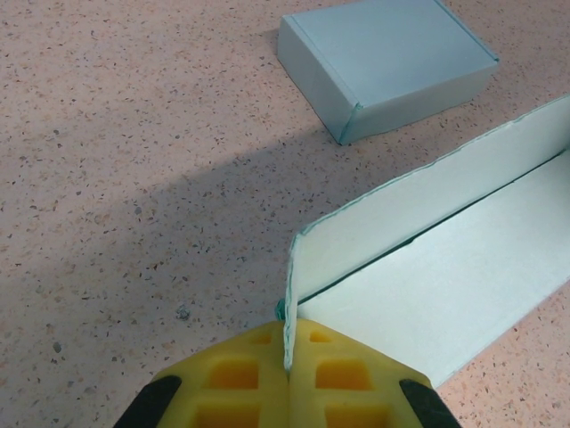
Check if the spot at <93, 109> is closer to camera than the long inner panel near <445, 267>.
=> No
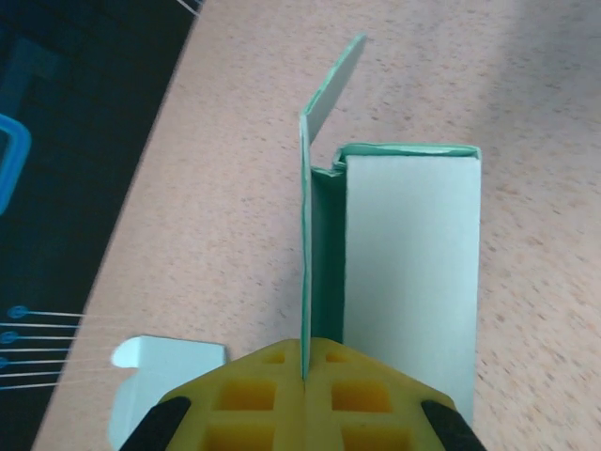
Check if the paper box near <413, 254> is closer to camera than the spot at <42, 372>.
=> Yes
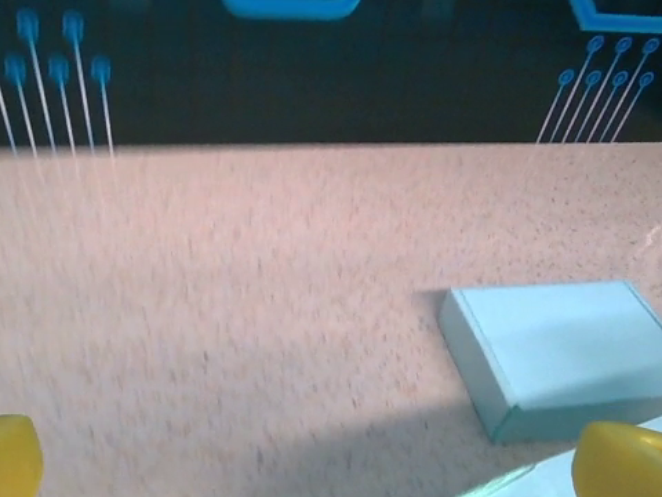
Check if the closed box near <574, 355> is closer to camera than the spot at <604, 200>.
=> Yes
